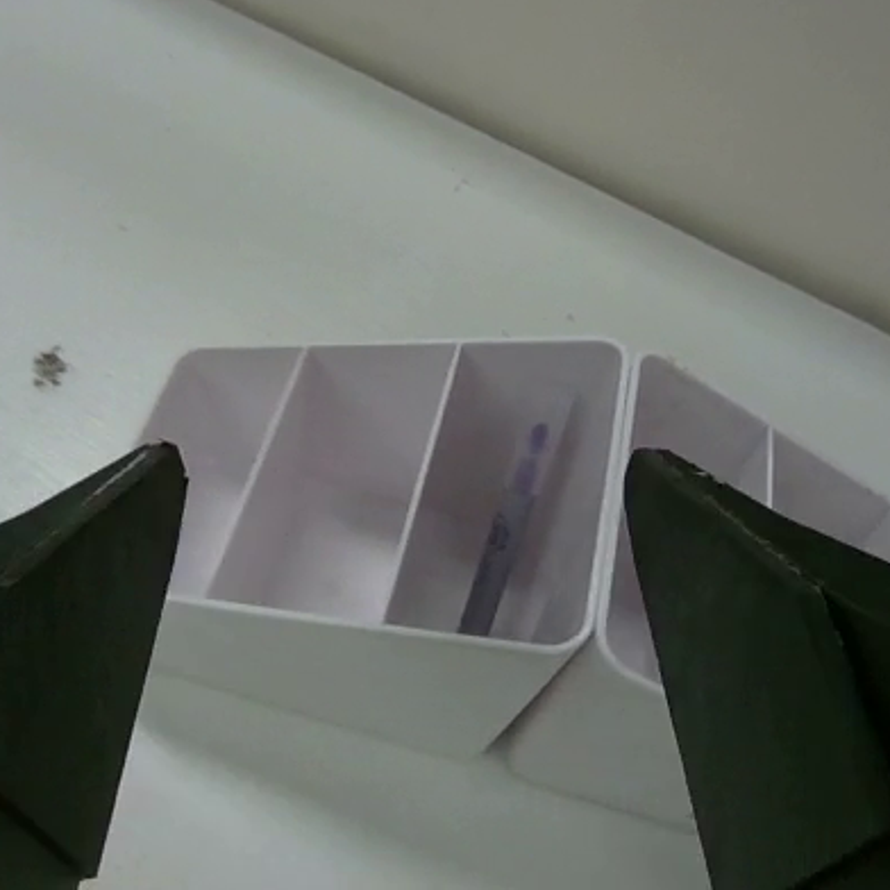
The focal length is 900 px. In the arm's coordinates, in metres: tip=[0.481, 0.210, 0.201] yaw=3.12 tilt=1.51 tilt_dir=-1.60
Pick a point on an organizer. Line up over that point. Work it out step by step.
Organizer: at (362, 645)
Spot straight below the gripper: (366, 656)
Offset right in the picture ≈ -0.001 m
Offset up in the picture ≈ 0.004 m
Picture right, in the arm's axes = (cos(yaw), sin(yaw)) = (cos(3.12), sin(3.12)) = (-1.000, 0.022)
Picture up, in the arm's axes = (-sin(yaw), cos(yaw)) = (-0.022, -1.000)
Move = offset right × picture right + offset up × picture up = -0.001 × (-1.000, 0.022) + 0.004 × (-0.022, -1.000) = (0.001, -0.004) m
New position = tip + move = (0.481, 0.210) + (0.001, -0.004) = (0.482, 0.206) m
Length of the move = √(0.001² + (-0.004)²) = 0.004 m
Lined up to begin with (within 0.02 m)? 0.004 < 0.02, so yes
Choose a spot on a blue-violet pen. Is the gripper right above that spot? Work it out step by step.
Blue-violet pen: at (507, 534)
Spot straight below the gripper: (366, 656)
Offset right in the picture ≈ 0.047 m
Offset up in the picture ≈ 0.055 m
Picture right, in the arm's axes = (cos(yaw), sin(yaw)) = (cos(3.12), sin(3.12)) = (-1.000, 0.022)
Picture up, in the arm's axes = (-sin(yaw), cos(yaw)) = (-0.022, -1.000)
Move = offset right × picture right + offset up × picture up = 0.047 × (-1.000, 0.022) + 0.055 × (-0.022, -1.000) = (-0.048, -0.054) m
New position = tip + move = (0.481, 0.210) + (-0.048, -0.054) = (0.433, 0.156) m
Length of the move = √((-0.048)² + (-0.054)²) = 0.072 m
Lined up (within 0.02 m)? 0.072 ≥ 0.02, so no
